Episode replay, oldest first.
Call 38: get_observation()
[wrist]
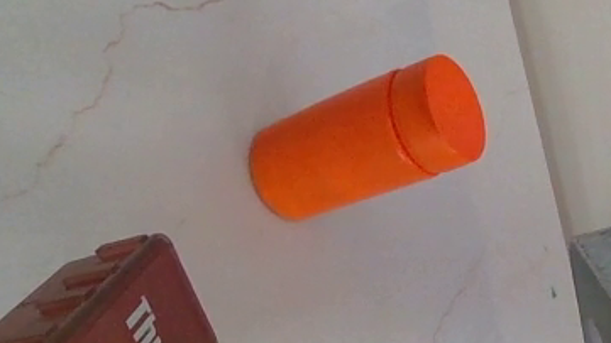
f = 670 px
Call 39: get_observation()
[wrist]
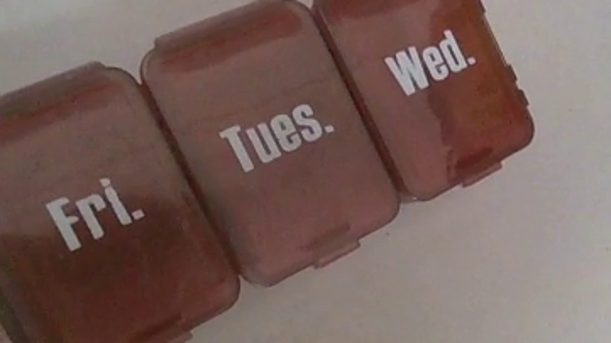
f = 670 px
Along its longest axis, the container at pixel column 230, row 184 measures 4 centimeters.
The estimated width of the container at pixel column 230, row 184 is 3 centimeters.
